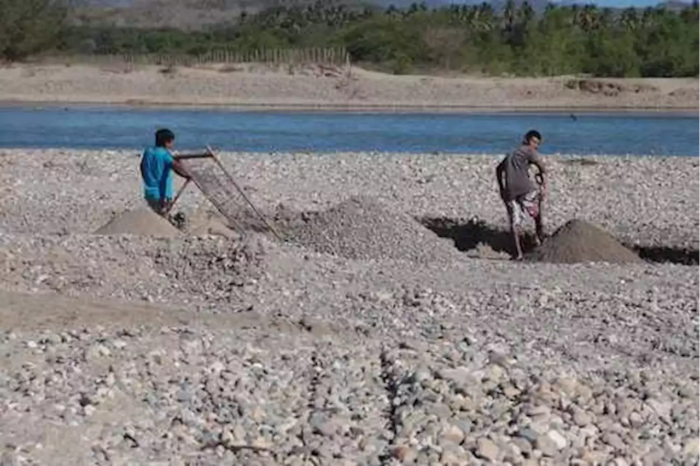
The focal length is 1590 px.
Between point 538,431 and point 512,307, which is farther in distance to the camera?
point 512,307

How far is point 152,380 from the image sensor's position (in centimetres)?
923

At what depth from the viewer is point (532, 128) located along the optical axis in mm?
44406

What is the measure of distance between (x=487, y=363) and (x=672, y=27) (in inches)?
2723

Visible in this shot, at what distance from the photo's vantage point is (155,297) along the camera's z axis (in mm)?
13562

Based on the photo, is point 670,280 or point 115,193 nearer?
point 670,280

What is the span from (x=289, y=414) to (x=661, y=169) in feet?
56.2

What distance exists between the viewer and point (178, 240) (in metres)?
14.7

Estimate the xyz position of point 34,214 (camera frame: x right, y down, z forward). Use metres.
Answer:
(-3.85, -0.23, 19.47)

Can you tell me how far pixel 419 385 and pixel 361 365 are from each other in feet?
2.82

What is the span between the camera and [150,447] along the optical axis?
8023mm

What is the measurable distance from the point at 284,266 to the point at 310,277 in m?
0.29

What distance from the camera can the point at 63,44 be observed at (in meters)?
78.8

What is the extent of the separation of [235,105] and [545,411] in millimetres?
48611

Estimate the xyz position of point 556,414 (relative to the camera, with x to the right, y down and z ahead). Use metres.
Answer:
(1.11, 0.98, 8.55)

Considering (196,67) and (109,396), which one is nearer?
(109,396)

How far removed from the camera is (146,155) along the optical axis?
54.9ft

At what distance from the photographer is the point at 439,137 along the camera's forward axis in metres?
38.7

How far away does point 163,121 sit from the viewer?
46.6 metres

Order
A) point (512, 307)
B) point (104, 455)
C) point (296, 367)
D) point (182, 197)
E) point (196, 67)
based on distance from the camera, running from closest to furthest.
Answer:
point (104, 455)
point (296, 367)
point (512, 307)
point (182, 197)
point (196, 67)

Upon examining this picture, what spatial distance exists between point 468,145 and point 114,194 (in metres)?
14.9

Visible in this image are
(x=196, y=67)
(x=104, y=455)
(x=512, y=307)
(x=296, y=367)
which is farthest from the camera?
(x=196, y=67)

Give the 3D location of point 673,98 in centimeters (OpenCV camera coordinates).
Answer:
(1201, -501, 5919)
